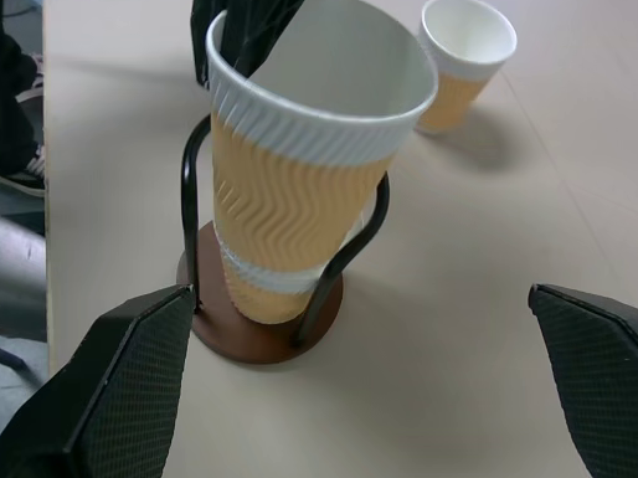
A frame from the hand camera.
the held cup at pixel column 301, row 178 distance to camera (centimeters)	15.0
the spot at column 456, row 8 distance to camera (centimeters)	36.7
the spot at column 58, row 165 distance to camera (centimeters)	32.6
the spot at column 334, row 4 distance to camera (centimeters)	17.1
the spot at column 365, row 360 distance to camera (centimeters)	30.6
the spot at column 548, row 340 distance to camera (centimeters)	9.6
